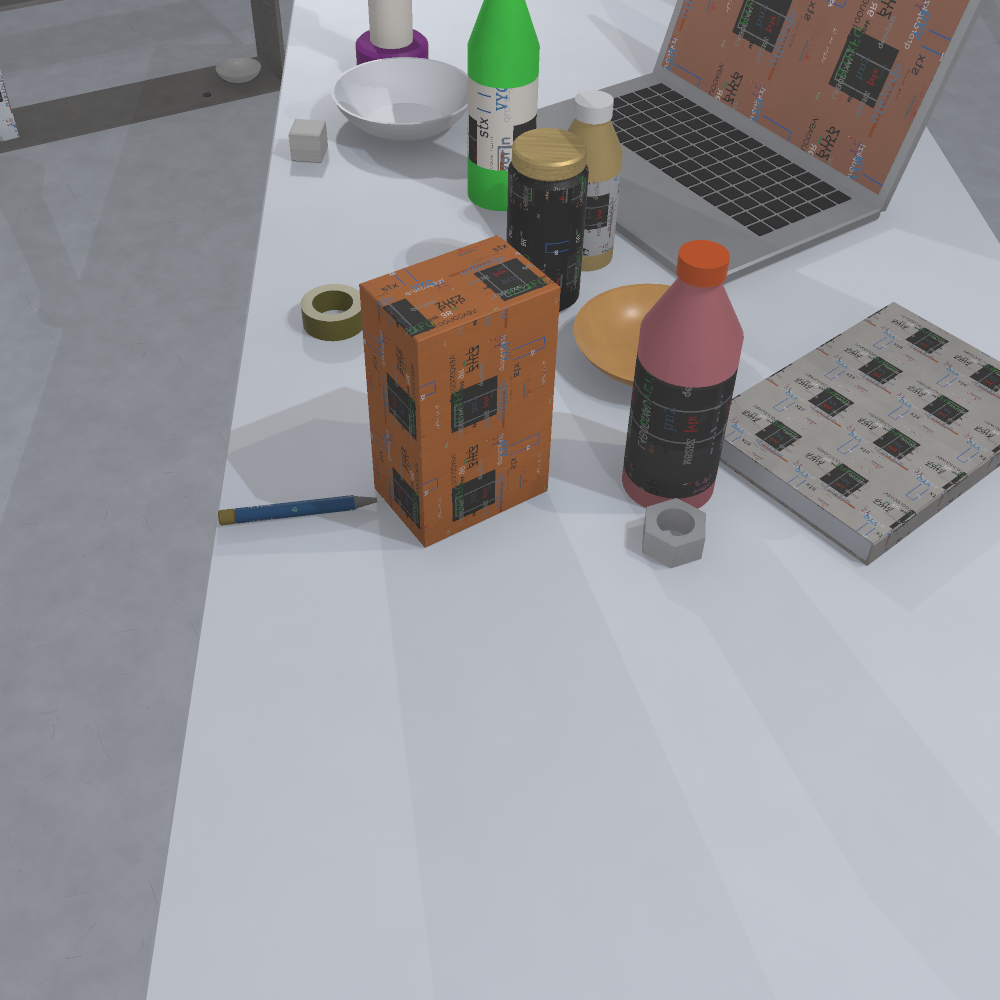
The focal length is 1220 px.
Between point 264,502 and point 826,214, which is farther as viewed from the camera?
point 826,214

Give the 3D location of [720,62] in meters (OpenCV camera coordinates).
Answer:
(0.215, -0.426, 1.186)

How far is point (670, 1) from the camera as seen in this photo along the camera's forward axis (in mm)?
1410

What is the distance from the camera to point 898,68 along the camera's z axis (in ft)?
3.41

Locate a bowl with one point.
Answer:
(402,97)

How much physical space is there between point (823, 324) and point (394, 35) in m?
0.55

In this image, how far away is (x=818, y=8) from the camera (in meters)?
1.09

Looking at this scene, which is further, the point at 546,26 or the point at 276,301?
the point at 546,26

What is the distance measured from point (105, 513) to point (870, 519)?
1315 millimetres

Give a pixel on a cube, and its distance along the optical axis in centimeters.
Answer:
(308, 140), 111.9 centimeters

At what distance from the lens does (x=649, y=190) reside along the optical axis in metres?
1.09

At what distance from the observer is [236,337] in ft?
6.95

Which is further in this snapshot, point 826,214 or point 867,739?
point 826,214

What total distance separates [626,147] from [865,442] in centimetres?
44.0

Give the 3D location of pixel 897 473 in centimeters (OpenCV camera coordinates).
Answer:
(26.8, -1.8, 81.9)

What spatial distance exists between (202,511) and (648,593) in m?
1.18

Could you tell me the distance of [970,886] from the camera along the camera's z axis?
62.9 centimetres

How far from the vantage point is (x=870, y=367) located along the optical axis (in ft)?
2.95

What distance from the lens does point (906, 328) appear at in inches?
36.82
